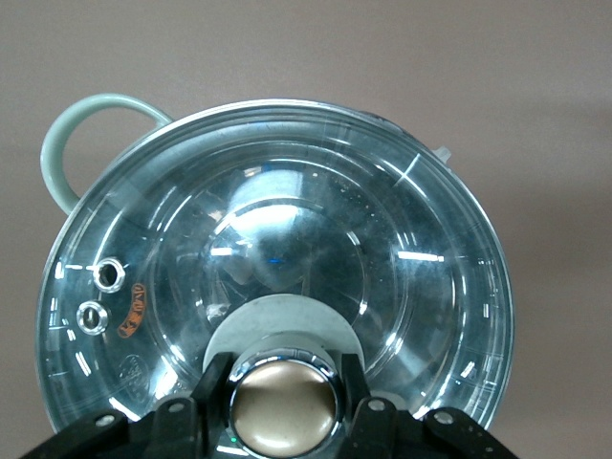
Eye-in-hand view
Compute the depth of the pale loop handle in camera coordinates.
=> 29.6 cm.
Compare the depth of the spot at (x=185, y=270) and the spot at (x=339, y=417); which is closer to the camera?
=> The spot at (x=339, y=417).
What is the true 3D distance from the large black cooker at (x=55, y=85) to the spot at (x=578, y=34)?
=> I can't find the large black cooker in this picture.
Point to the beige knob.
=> (x=284, y=409)
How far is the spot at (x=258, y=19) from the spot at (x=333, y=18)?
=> 6.1 cm.
